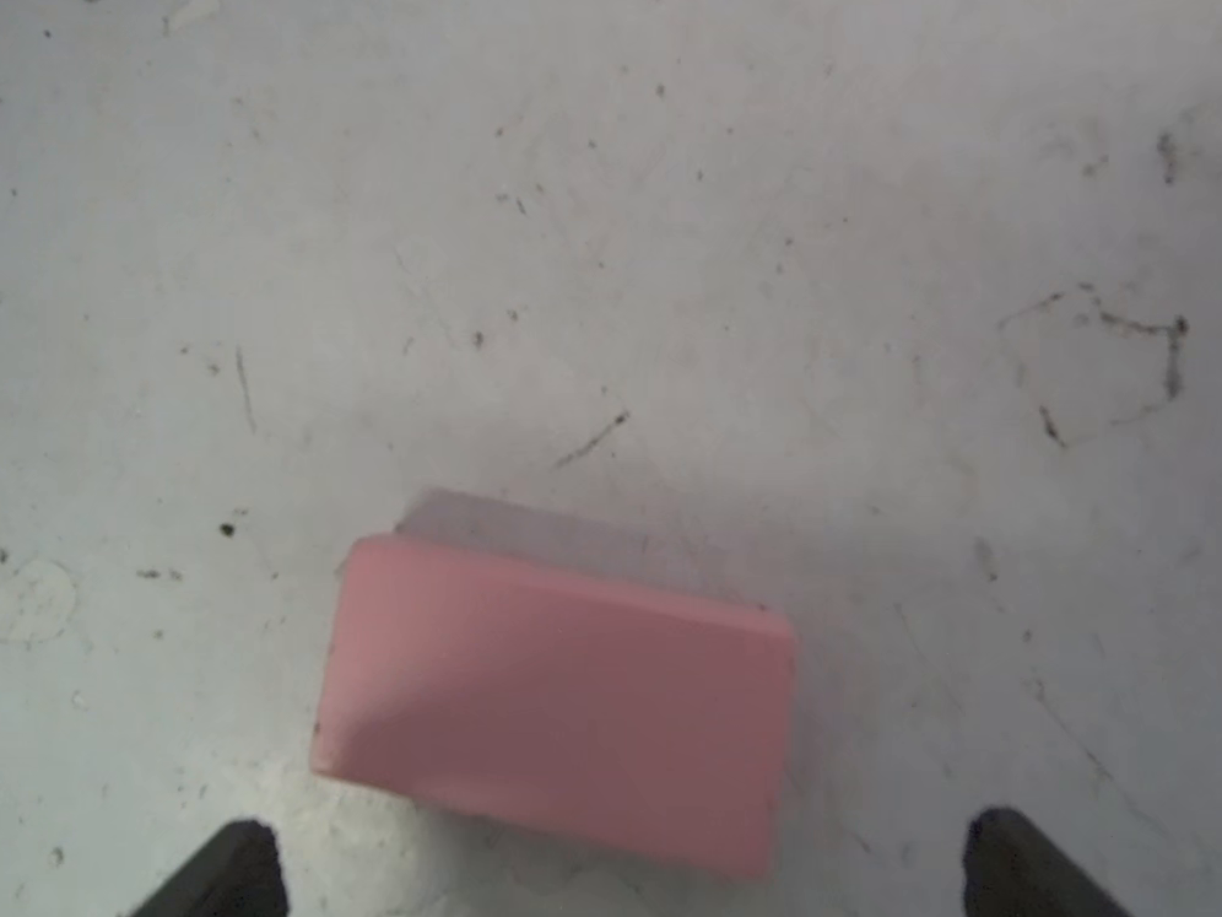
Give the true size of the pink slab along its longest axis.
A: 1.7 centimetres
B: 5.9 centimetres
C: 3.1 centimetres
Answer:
B
